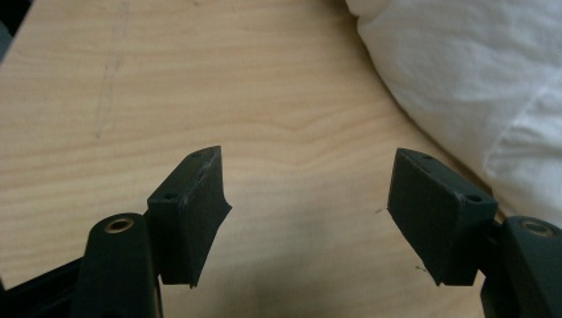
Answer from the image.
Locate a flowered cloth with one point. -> I don't see any flowered cloth in this image.
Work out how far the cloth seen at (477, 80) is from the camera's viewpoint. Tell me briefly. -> From the viewpoint of this photo, the cloth seen at (477, 80) is 153 mm away.
